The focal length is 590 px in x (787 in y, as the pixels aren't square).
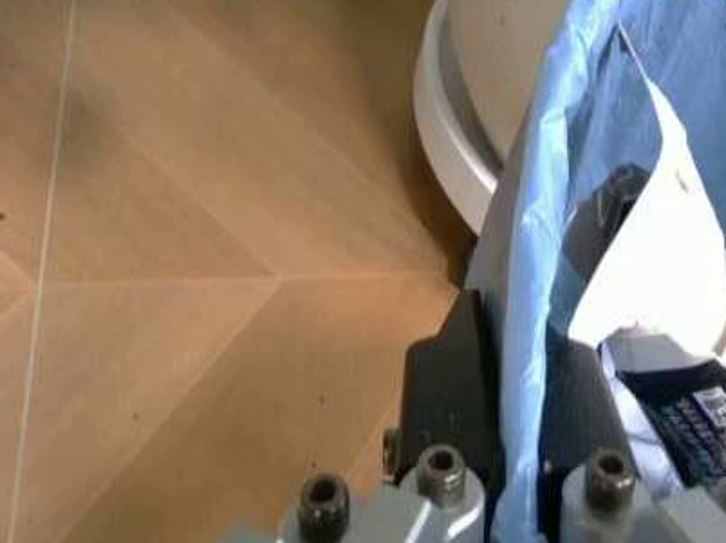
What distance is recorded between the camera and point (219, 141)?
2.094ft

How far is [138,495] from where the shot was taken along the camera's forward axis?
1.503 feet

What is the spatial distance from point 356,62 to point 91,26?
289mm

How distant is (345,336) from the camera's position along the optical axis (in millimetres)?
553

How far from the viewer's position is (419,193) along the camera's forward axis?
0.65 meters

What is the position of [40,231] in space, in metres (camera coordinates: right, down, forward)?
(-0.277, -0.024, 0.551)

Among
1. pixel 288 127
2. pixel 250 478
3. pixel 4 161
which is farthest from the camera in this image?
pixel 288 127

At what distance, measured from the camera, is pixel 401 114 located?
710 millimetres

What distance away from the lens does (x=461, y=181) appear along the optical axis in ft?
1.82

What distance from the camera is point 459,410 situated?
101mm

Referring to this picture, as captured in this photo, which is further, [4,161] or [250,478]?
[4,161]

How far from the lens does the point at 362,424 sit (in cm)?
51.4

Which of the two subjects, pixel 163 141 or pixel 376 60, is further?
pixel 376 60

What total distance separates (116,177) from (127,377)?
0.17 meters

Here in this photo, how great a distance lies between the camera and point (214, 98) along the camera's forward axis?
0.67 metres

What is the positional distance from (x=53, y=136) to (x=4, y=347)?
0.18 meters

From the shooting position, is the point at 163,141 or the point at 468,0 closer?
the point at 468,0

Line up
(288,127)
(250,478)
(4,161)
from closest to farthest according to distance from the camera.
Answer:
(250,478)
(4,161)
(288,127)

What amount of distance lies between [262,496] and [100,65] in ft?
1.30

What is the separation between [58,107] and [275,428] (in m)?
0.33

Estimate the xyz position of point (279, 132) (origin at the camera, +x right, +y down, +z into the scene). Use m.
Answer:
(-0.086, -0.112, 0.659)

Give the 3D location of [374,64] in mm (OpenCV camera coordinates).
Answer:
(19, -192, 742)

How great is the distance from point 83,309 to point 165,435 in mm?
114
